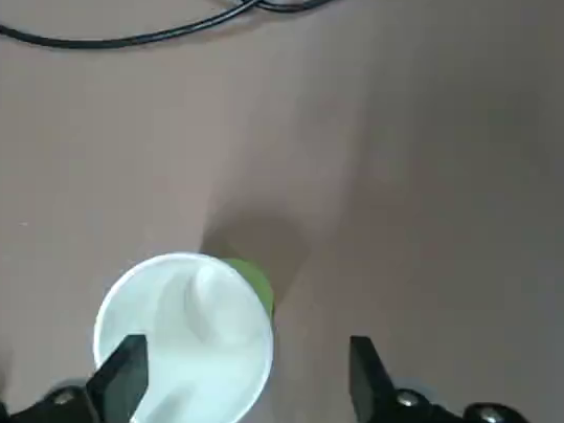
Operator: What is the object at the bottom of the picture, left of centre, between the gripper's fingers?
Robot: It is a cup, seen from above.
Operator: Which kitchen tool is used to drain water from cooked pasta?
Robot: A colander
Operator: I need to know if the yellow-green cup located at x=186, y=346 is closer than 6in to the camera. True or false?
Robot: false
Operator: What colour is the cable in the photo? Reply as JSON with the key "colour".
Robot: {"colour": "black"}
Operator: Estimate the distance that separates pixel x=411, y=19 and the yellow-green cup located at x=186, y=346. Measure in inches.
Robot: 8.8
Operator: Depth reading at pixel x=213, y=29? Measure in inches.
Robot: 9.7
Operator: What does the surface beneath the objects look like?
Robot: A plain, smooth, greyish-brown surface
